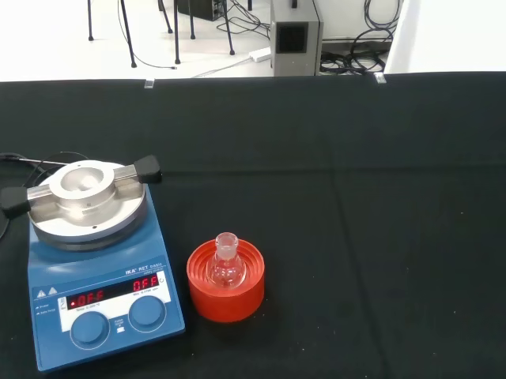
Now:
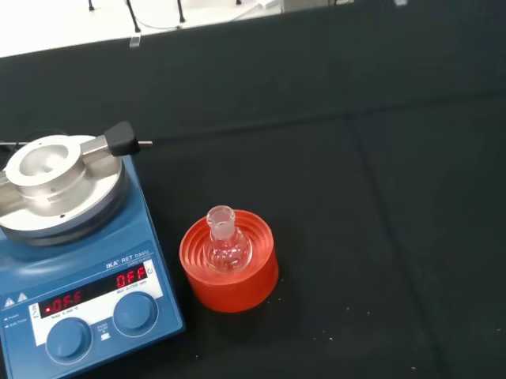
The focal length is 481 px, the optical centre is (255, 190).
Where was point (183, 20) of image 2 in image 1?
[178, 62]
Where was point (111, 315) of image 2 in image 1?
[127, 313]
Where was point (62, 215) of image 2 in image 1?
[94, 227]
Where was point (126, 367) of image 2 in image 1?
[132, 358]
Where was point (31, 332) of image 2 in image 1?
[58, 320]
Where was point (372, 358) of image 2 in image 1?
[335, 368]
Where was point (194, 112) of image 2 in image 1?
[199, 152]
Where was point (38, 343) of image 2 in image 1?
[63, 329]
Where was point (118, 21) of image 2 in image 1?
[118, 55]
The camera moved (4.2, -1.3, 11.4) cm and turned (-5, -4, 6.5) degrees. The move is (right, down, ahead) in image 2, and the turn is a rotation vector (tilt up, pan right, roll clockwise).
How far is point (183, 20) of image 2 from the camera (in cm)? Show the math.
Same point in image 1: (178, 62)
Lens distortion: small
Without the rotation = (178, 62) rotated by (5, 4, -6.5) degrees = (194, 25)
Shift in x = 194 - 183 = 11 px
Pixels from centre = 194 - 255 = -61 px
Depth = (focal length * move right - pixels from centre * move ahead) / shift = (481 * 4.2 - (-61) * 11.4) / 11 = (2020.2 - (-695.4)) / 11 = 2715.6 / 11 = 246.9 cm
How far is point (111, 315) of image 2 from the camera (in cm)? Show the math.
Same point in image 1: (127, 313)
Lens distortion: small
Without the rotation = (127, 313) rotated by (5, 4, -6.5) degrees = (176, 279)
Shift in x = 176 - 111 = 65 px
Pixels from centre = 176 - 255 = -79 px
Depth = (focal length * move right - pixels from centre * move ahead) / shift = (481 * 4.2 - (-79) * 11.4) / 65 = (2020.2 - (-900.6)) / 65 = 2920.8 / 65 = 44.9 cm
